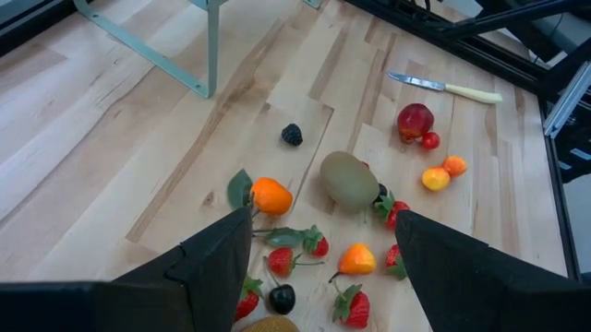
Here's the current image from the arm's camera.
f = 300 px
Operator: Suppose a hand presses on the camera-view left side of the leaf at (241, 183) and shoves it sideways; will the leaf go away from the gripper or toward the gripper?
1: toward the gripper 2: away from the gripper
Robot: 1
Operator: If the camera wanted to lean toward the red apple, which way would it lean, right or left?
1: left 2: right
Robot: 2
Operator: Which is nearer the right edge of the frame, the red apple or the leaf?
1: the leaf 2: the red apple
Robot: 2
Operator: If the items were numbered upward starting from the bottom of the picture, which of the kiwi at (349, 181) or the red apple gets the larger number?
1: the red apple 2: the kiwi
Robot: 1
